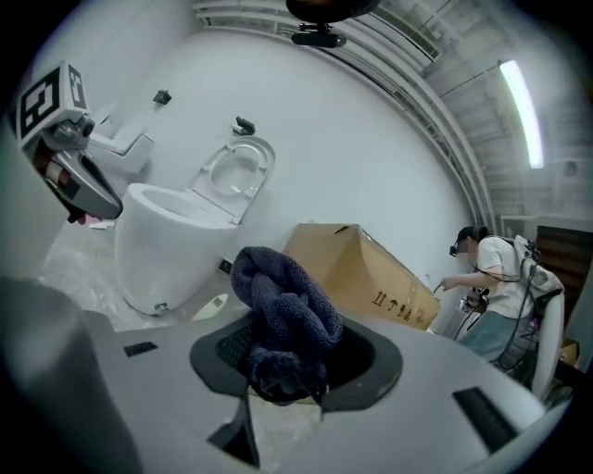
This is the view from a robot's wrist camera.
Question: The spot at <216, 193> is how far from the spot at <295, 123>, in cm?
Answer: approx. 86.8 centimeters

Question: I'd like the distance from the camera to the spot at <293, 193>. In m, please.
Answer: approx. 1.040 meters

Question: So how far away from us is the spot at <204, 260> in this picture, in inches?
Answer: approx. 20.7 inches

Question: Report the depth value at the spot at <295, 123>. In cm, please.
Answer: approx. 96.7 centimeters

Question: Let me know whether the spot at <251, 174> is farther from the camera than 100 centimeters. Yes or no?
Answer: no

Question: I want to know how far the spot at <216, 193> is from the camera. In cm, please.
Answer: approx. 67.9 centimeters

